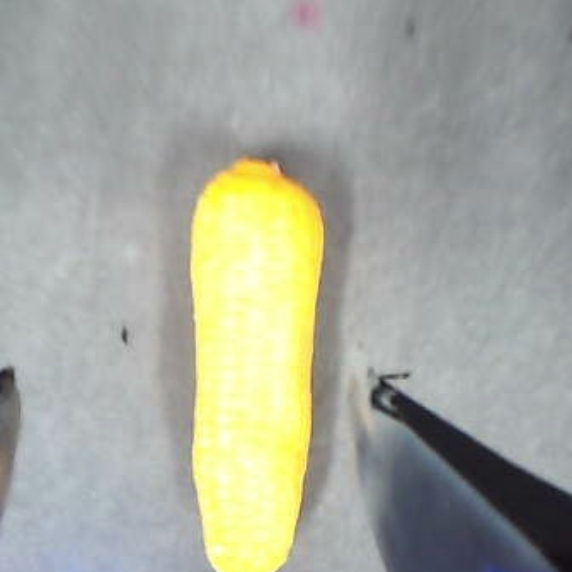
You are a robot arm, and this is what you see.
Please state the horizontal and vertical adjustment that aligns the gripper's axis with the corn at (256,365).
right: 2.1 cm; down: 5.1 cm
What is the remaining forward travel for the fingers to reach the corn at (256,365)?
9.4 cm
